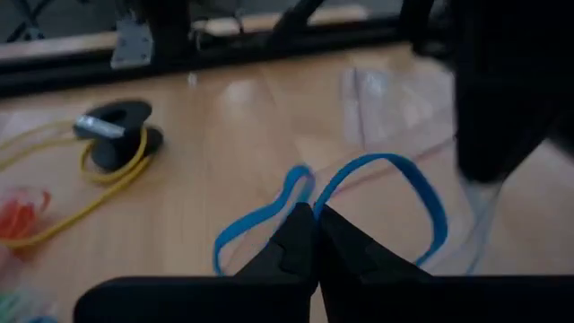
Starting at the black spool in the picture, which horizontal direction leads toward the blue strip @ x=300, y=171, right or left? Answer: right
Rotate the picture so its left edge becomes the top. Is the blue strip now below or above the black spool? Answer: below
Trimming the image upward from its lower edge, which of the black spool or the blue strip is the first to be trimmed off? Answer: the blue strip
